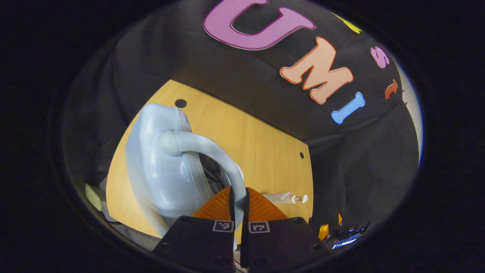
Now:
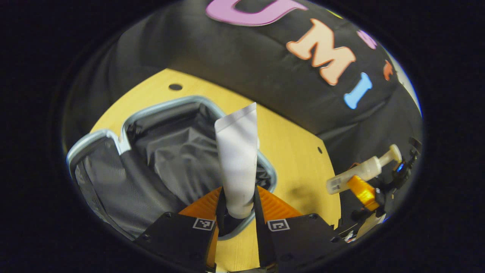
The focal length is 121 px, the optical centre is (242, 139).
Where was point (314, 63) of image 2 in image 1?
[305, 86]
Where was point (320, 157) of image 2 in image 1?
[301, 161]
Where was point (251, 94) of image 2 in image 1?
[247, 108]
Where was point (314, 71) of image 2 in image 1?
[304, 93]
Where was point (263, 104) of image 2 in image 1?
[257, 116]
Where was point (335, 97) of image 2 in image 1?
[322, 113]
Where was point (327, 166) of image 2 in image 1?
[306, 169]
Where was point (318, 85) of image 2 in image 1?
[307, 103]
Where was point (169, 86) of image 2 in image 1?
[176, 103]
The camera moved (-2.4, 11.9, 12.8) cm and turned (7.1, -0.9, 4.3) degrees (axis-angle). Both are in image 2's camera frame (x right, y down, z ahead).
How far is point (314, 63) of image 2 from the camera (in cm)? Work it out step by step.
Match in image 1: (305, 86)
Lens distortion: too large to triangulate
Estimated depth ≈ 34.1 cm
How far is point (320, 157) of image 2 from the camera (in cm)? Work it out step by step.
Match in image 1: (301, 161)
Lens distortion: too large to triangulate
Estimated depth ≈ 61.7 cm
